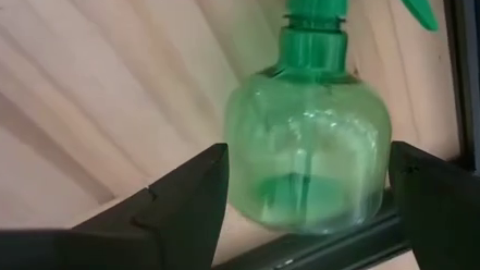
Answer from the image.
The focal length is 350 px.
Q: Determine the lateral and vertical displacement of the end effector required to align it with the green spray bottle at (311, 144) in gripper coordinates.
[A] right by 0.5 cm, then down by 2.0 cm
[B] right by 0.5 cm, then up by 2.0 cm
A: [A] right by 0.5 cm, then down by 2.0 cm
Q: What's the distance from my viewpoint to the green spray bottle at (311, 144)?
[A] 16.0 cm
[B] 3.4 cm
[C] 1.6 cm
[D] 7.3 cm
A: [A] 16.0 cm
